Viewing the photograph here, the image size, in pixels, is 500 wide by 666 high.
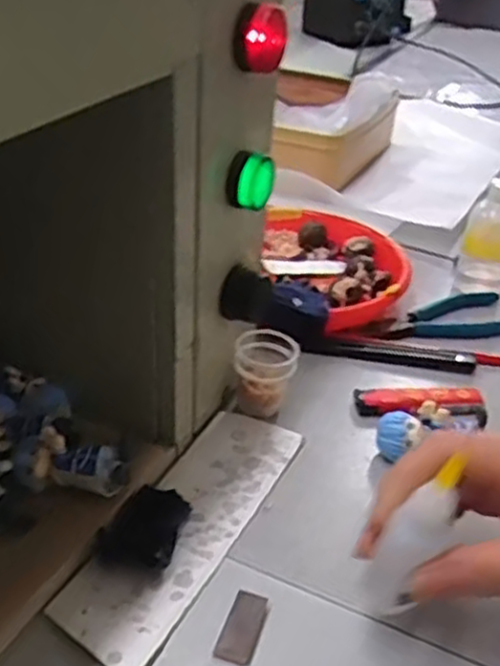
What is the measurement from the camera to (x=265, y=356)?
18.35 inches

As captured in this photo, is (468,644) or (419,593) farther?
(468,644)

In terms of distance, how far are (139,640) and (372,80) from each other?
0.652m

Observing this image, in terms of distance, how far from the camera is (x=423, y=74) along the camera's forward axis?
4.312 feet

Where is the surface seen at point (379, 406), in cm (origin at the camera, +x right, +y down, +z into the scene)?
(8.0, 4.6, 46.7)

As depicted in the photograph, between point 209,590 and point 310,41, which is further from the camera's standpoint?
point 310,41

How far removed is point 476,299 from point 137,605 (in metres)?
0.381

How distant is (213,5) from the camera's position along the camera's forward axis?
32.7 cm

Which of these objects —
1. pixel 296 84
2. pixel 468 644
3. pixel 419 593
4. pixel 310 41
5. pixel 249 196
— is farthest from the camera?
pixel 310 41

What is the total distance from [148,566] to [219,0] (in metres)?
0.256

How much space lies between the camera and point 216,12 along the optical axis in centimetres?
33.0

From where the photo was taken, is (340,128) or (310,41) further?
(310,41)

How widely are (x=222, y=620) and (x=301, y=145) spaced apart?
52.2 cm

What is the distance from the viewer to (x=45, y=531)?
1.142 feet

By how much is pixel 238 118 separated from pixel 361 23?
1034 millimetres

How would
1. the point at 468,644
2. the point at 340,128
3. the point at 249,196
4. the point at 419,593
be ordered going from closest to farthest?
the point at 419,593
the point at 468,644
the point at 249,196
the point at 340,128

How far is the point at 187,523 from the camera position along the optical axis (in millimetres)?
378

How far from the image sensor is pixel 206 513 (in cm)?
38.5

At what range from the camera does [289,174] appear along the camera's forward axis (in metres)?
0.727

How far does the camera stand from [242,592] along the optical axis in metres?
0.336

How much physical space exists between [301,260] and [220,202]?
25.3 cm

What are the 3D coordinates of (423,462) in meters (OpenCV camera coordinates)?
(0.070, 0.053, 0.304)

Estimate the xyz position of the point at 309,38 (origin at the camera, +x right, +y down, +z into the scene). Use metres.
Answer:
(0.103, -0.524, 1.402)
